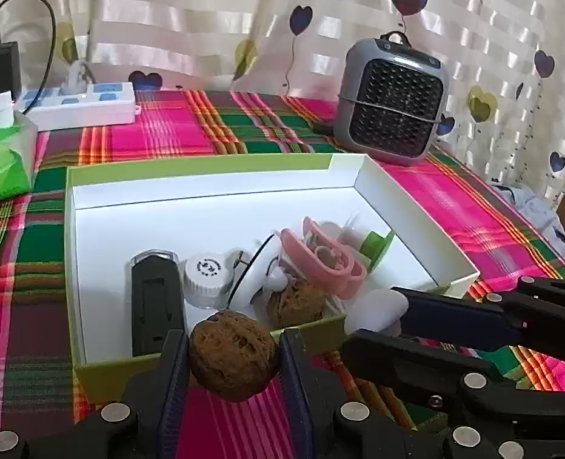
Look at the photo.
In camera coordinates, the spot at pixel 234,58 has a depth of 0.47 m.
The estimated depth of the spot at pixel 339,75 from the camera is 0.54 m.
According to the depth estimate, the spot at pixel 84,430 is 0.06 m from the camera.
